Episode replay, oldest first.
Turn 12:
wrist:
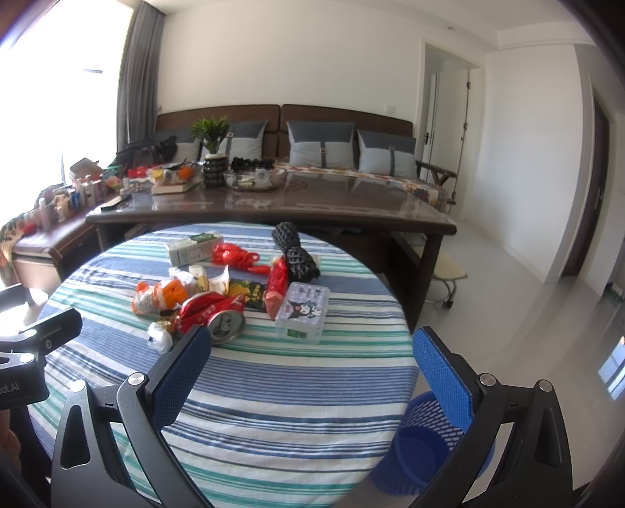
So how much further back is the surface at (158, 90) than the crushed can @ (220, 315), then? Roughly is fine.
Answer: The surface at (158, 90) is farther by 1.4 m.
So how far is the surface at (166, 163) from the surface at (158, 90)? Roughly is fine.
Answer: Around 1.0 m, point to point.
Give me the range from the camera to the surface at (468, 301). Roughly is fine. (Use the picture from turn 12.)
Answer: 1.1 m, roughly.
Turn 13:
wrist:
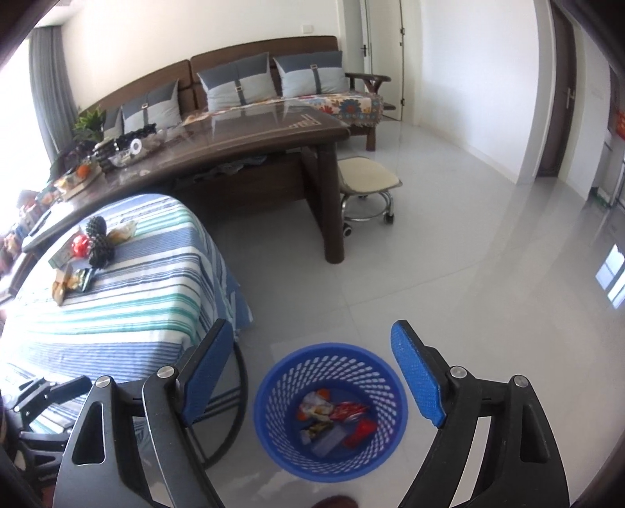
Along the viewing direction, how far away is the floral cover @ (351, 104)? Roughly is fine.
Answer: Roughly 1.4 m.
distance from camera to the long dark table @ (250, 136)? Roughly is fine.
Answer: Looks like 0.6 m.
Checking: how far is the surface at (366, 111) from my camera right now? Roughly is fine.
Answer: 1.4 m or so.
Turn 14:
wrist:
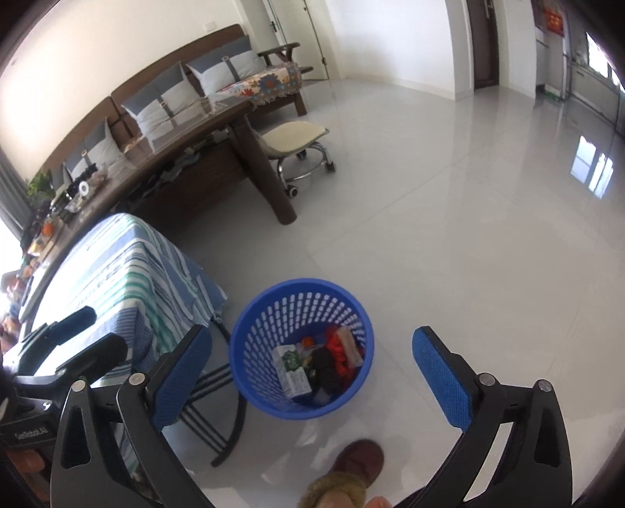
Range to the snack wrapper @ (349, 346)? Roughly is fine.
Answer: I'd say 0.5 m.
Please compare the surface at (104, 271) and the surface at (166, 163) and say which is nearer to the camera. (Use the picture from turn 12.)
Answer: the surface at (104, 271)
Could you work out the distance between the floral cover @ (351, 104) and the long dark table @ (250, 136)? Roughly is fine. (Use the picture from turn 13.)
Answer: My estimate is 1.1 m.
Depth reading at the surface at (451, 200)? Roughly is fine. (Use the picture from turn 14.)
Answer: 0.8 m.
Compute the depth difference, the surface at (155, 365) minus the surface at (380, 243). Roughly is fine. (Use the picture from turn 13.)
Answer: I'd say -0.8 m.
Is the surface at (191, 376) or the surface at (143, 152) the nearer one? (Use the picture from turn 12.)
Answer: It looks like the surface at (191, 376) is nearer.
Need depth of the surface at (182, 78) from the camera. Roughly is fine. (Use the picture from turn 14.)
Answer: Somewhere near 1.3 m.
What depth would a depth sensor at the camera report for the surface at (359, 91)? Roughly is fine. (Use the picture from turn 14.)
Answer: Maybe 1.7 m.
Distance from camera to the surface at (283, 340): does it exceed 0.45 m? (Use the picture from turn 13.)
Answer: Yes
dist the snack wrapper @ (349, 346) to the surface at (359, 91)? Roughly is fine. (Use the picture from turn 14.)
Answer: Around 2.1 m.
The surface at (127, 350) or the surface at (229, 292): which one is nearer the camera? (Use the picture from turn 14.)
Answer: The surface at (127, 350), I think.
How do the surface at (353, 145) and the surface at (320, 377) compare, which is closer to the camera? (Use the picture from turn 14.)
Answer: The surface at (320, 377) is nearer the lens.
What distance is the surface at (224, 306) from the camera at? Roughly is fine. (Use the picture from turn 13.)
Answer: I'd say 0.4 m.
